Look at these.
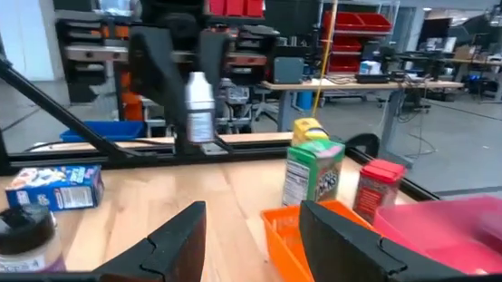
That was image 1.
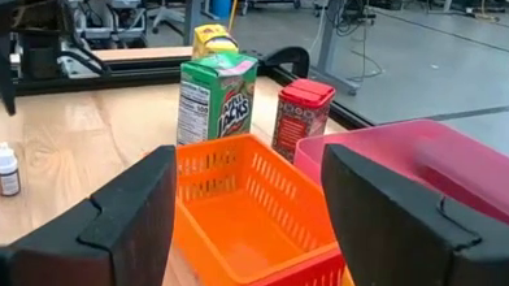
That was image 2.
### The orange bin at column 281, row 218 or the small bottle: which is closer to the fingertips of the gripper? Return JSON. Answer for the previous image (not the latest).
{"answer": "small bottle"}

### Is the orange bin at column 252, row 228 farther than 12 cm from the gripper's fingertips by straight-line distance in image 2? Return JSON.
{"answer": true}

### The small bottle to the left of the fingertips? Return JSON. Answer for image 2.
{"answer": true}

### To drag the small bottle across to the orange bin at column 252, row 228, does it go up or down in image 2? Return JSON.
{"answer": "down"}

